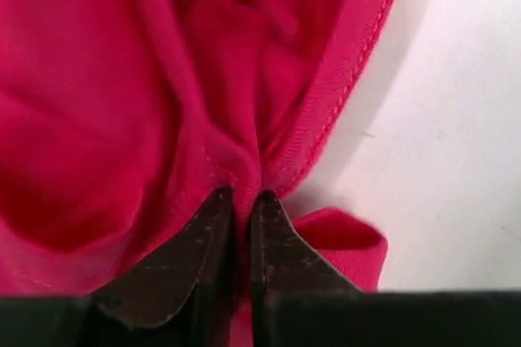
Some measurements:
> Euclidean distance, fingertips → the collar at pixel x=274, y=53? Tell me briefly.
Straight-line range from the fingertips to the collar at pixel x=274, y=53: 0.048 meters.
